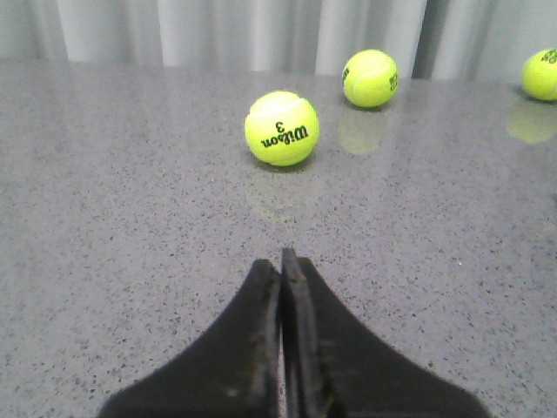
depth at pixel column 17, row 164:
15 inches.
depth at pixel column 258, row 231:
12 inches.
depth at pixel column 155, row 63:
25 inches.
